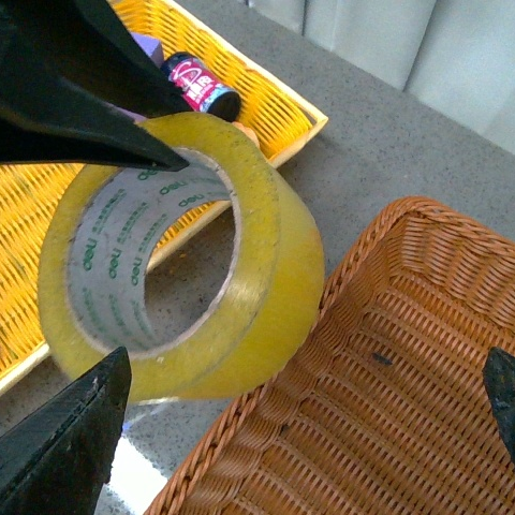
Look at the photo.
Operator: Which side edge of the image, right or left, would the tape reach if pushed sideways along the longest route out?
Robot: Right.
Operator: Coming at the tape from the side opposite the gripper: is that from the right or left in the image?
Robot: Left.
